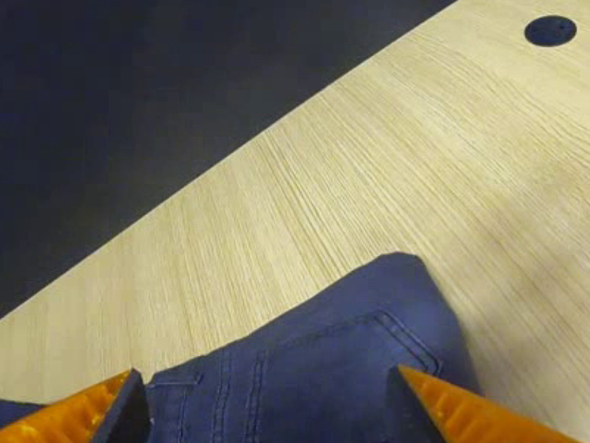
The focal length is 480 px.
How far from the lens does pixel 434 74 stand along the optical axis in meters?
0.423

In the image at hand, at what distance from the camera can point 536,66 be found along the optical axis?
0.359 metres

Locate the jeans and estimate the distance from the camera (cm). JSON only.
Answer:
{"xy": [295, 408], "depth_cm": 26.8}

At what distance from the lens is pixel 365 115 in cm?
44.5

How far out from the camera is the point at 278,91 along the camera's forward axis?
1.572ft

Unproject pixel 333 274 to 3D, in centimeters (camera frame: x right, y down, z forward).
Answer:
(3.0, 4.7, 36.7)

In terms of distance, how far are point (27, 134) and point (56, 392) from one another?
32.3 cm

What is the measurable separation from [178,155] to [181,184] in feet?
0.160

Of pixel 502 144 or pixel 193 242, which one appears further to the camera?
pixel 193 242

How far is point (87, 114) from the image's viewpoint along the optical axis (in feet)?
1.330

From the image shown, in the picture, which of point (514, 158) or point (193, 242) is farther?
point (193, 242)

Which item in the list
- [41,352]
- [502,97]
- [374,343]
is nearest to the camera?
[374,343]

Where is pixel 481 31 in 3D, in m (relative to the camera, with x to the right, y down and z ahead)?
(0.196, -0.214, 0.418)

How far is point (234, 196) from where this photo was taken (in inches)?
18.89

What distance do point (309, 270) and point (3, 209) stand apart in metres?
0.342

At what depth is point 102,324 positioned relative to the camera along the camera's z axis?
1.562 ft

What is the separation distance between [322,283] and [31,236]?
35.5 cm

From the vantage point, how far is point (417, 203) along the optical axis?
1.182ft
